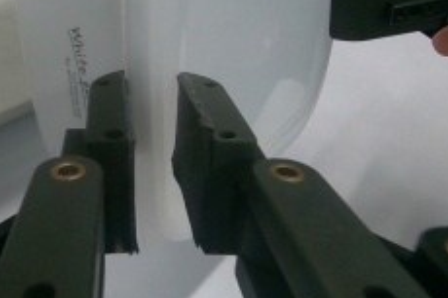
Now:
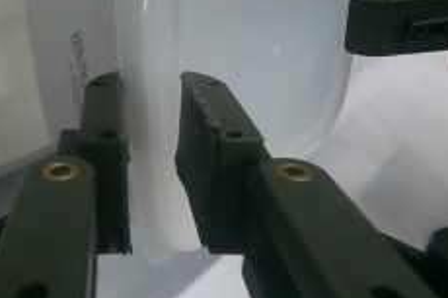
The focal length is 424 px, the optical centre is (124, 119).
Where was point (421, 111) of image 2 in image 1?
[341, 80]
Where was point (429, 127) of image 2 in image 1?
[348, 93]
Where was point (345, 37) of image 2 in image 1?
moved
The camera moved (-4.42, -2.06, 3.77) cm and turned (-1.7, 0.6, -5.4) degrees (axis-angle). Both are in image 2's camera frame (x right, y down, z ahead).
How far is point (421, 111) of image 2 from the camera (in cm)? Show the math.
In image 1: (341, 80)
Lens distortion: small
With the camera's turn undone = (341, 80) rotated by (1.7, -0.6, 5.4) degrees = (339, 88)
Parallax in x = 339 - 421 = -82 px
Pixels from centre = 339 - 124 = 215 px
Depth = (focal length * move right - pixels from centre * move ahead) / parallax = (424 * (-4.42) - 215 * 3.77) / (-82) = (-1874.08 - 810.55) / (-82) = -2684.63 / (-82) = 32.7 cm
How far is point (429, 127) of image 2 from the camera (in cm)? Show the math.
In image 1: (348, 93)
Lens distortion: small
With the camera's turn undone = (348, 93) rotated by (1.7, -0.6, 5.4) degrees = (345, 101)
Parallax in x = 345 - 429 = -84 px
Pixels from centre = 345 - 124 = 221 px
Depth = (focal length * move right - pixels from centre * move ahead) / parallax = (424 * (-4.42) - 221 * 3.77) / (-84) = (-1874.08 - 833.17) / (-84) = -2707.25 / (-84) = 32.2 cm
